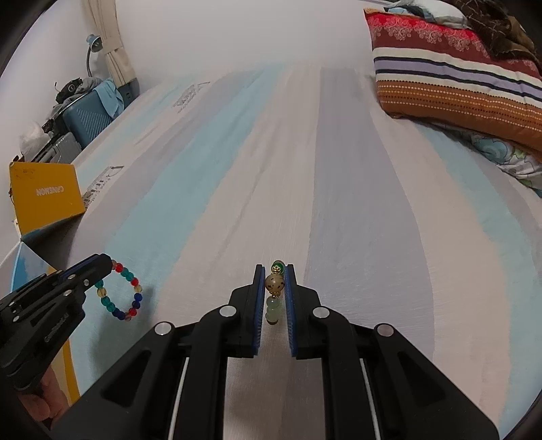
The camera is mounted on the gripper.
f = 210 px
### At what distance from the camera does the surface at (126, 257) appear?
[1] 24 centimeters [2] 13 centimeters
[1] 24 centimeters

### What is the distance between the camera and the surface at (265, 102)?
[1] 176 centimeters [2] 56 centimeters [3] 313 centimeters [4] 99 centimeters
[2] 56 centimeters

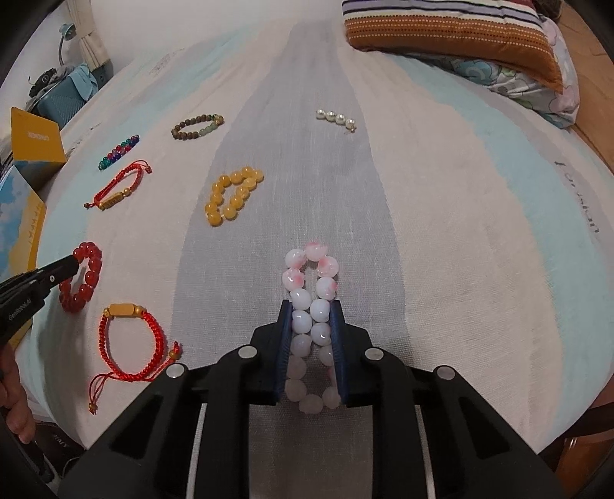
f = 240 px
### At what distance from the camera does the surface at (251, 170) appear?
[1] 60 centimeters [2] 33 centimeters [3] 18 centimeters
[3] 18 centimeters

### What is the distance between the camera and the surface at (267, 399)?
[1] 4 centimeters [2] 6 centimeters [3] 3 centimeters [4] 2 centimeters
[2] 6 centimeters

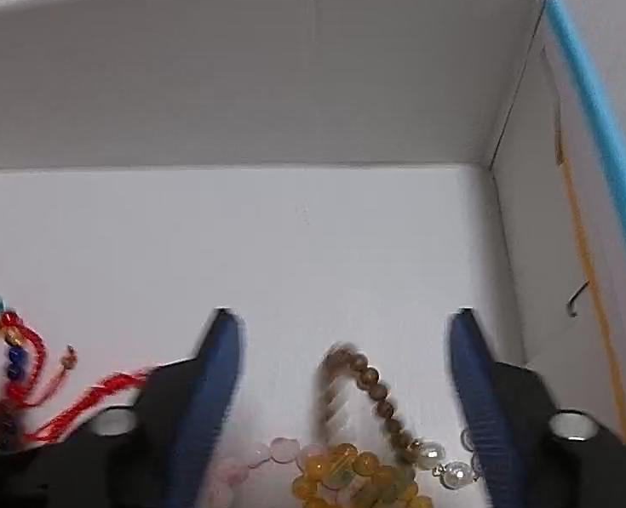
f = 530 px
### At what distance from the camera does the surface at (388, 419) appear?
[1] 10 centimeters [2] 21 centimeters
[2] 21 centimeters

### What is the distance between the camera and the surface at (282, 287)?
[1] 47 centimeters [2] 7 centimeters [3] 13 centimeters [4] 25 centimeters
[4] 25 centimeters

